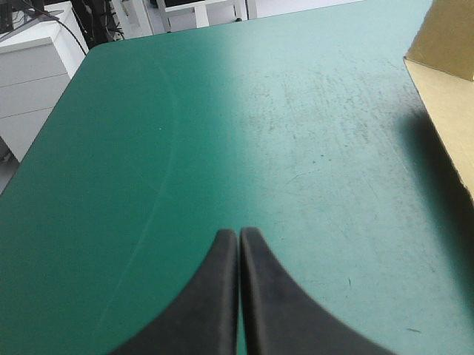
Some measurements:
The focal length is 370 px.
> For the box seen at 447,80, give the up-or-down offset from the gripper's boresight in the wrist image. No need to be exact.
1cm up
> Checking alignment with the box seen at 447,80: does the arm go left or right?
right
